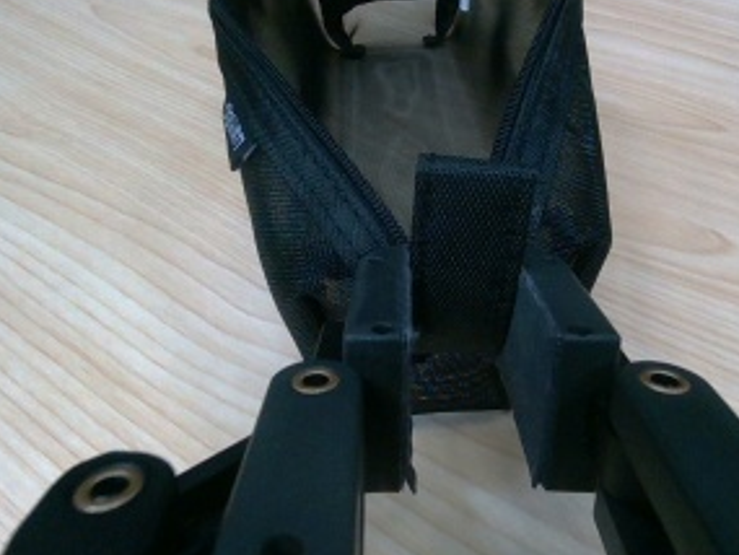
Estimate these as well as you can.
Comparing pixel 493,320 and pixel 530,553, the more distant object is pixel 530,553.
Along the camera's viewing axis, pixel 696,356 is 0.154 meters out.
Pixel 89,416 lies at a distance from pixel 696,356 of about 0.171 meters.
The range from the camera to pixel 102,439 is 0.156 meters.
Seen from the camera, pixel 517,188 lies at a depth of 0.080 meters.
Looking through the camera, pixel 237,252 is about 0.196 meters away.
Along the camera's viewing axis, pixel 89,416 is 0.161 meters out.
